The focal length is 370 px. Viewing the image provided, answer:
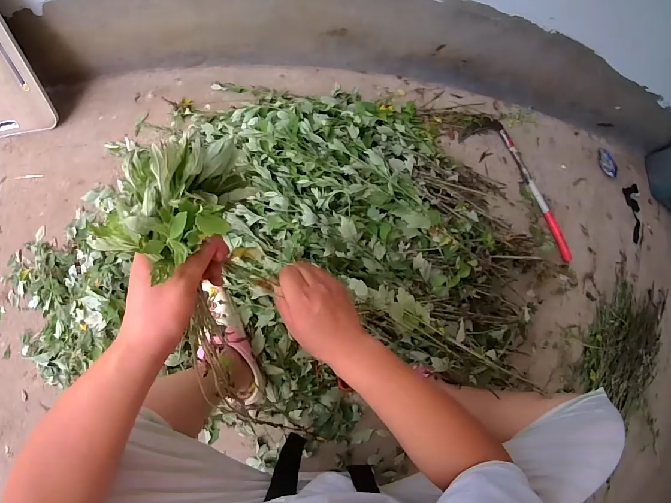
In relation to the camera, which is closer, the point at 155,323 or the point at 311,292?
the point at 155,323

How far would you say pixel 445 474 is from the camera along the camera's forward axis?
12.68 inches

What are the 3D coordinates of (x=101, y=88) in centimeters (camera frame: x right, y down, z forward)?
(-59.8, -46.1, 77.0)

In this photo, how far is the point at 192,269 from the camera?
0.834ft

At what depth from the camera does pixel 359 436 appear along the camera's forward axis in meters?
0.708

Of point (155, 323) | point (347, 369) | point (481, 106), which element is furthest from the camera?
point (481, 106)

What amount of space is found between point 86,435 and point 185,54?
861 mm

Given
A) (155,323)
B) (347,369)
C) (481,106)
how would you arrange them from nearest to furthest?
(155,323), (347,369), (481,106)

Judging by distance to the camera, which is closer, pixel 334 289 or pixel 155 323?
pixel 155 323

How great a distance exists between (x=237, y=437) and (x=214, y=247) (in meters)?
0.561

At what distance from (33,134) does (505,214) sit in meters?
1.272

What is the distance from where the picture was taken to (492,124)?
894 mm

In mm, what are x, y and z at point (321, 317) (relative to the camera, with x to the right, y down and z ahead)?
(-13, 65, 358)

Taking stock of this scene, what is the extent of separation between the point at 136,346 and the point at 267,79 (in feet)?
2.598

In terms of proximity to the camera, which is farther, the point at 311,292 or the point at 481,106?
the point at 481,106

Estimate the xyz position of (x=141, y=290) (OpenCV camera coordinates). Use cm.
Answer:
(-13.9, 2.7, 23.7)

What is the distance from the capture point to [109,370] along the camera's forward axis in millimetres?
214

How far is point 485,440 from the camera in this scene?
32.5cm

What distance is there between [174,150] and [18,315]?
788 mm

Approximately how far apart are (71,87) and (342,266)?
87.2 centimetres

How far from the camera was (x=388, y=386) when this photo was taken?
1.121 ft

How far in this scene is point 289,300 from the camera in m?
0.363

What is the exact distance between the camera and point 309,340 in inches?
14.21
